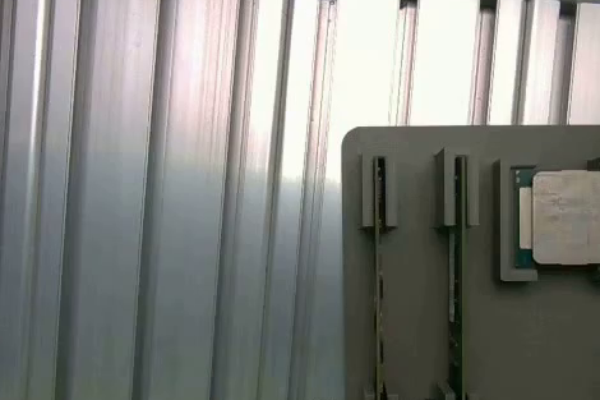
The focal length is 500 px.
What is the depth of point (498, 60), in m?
0.251
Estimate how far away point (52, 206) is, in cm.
25.1
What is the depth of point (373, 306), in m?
0.242
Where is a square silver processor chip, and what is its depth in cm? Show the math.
Location: (578, 203)
Edges: (577, 170), (577, 263)
Size in pixels = 263 − 170 = 93 px
Real size ≈ 4.3 cm
Distance = focal length × real size ÷ size in pixels = 500 × 4.3 ÷ 93 = 23.1 cm
